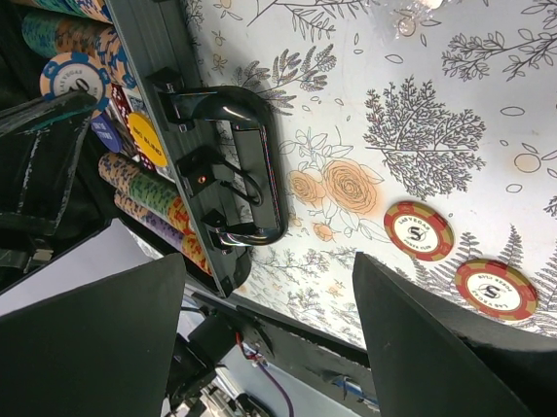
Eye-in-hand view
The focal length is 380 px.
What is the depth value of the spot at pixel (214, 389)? approx. 53.1 inches
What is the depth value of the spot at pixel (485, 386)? approx. 2.3 inches
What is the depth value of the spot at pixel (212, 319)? approx. 22.9 inches
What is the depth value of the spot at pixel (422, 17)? approx. 5.8 inches
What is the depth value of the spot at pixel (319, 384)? approx. 18.8 inches
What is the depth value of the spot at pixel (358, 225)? approx. 9.8 inches
